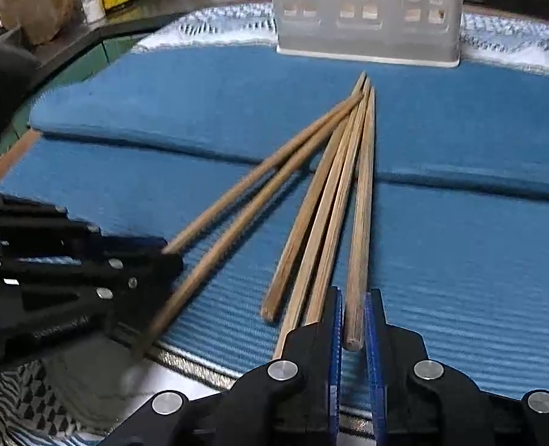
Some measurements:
### Work out how far the spot at <37, 185> is from the camera's viewpoint. Answer in cm.
around 30.8 cm

### From the spot at <37, 185>, how far is the spot at <539, 411>? Answer in cm.
around 39.0 cm

### In terms of distance from the camera, by what margin does the spot at <373, 238> exceed the spot at <539, 411>? Answer in cm.
around 14.4 cm

### Answer this for the image: the spot at <143, 78> closer to the camera than the spot at <114, 146>? (yes/no)
no

### Could you estimate how far the spot at <400, 425> is from the camera? Answer in cm.
around 6.7 cm

### Say the depth of the spot at <49, 139>. Answer in cm.
around 36.6 cm

### Straight-line distance, the spot at <49, 139> to the spot at <143, 78>? Answer in cm.
around 13.4 cm

